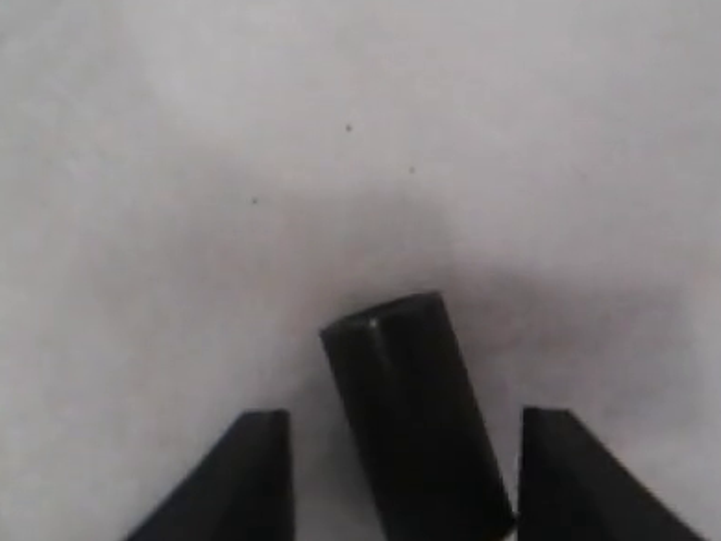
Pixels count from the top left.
farther object (the cloth at x=690, y=54 | the sleeve at x=413, y=414):
The cloth.
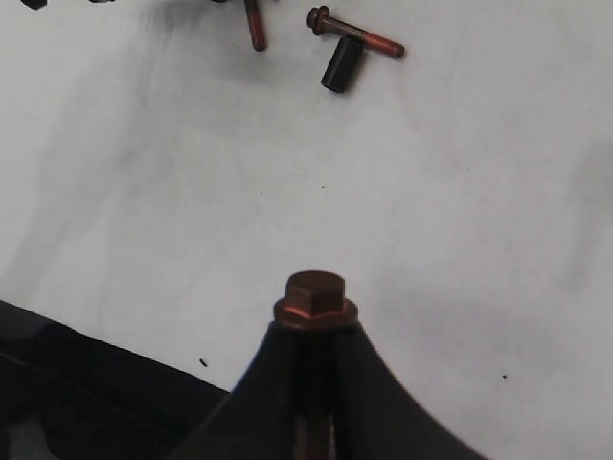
farther object (point x=524, y=391 | the bolt at x=317, y=297):
Point x=524, y=391.
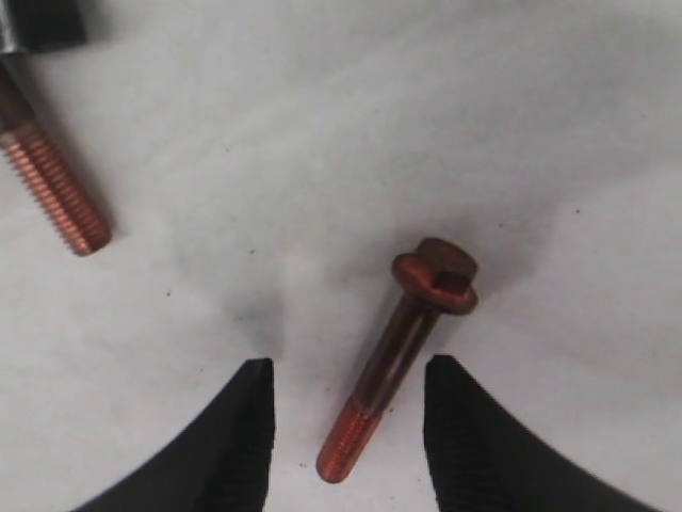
farther object (point x=336, y=313 | point x=157, y=489):
Point x=336, y=313.
